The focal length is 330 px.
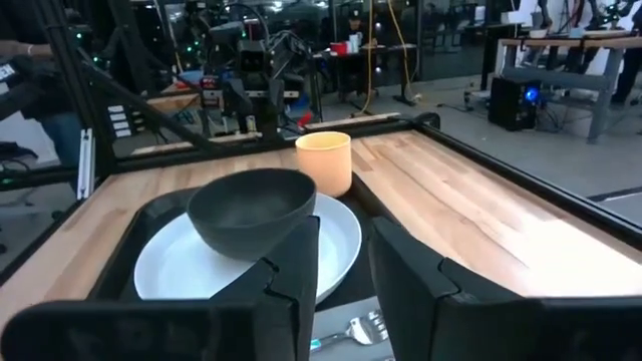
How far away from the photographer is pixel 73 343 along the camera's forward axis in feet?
0.115

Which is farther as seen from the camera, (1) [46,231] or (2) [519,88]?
(2) [519,88]

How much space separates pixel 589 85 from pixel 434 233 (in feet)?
10.973

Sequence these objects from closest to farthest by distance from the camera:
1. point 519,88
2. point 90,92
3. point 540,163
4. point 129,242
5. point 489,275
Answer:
point 489,275 → point 129,242 → point 90,92 → point 540,163 → point 519,88

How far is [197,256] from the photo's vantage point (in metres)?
0.406

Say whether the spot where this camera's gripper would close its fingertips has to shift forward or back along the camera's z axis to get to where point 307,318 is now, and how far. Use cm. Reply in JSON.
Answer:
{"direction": "back", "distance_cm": 3.0}

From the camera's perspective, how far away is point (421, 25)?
183.67 inches

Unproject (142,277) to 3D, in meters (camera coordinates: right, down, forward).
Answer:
(-0.190, 0.107, 0.350)

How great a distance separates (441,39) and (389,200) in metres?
5.053

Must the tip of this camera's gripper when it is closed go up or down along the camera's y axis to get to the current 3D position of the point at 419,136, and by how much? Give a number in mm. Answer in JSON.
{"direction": "up", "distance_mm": 117}

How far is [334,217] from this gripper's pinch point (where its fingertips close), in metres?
0.330

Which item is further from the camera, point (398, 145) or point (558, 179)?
point (558, 179)

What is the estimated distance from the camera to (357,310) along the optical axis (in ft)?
0.987

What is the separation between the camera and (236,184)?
442 millimetres

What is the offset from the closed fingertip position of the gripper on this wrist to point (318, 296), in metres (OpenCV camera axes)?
(-0.011, 0.092, 0.198)

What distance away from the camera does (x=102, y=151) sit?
69.1cm

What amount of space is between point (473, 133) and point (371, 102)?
1762 mm

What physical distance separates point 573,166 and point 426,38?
3.041 metres

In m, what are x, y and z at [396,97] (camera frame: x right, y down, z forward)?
(1.171, -1.221, 4.948)

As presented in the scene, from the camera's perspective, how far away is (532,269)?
34.5cm

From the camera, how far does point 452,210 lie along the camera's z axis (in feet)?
1.526

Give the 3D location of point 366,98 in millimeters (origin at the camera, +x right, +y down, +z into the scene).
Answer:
(685, -1155, 4743)

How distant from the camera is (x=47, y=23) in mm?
590

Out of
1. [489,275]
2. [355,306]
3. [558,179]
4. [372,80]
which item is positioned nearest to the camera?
[355,306]

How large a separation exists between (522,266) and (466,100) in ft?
14.448

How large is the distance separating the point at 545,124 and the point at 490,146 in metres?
0.810
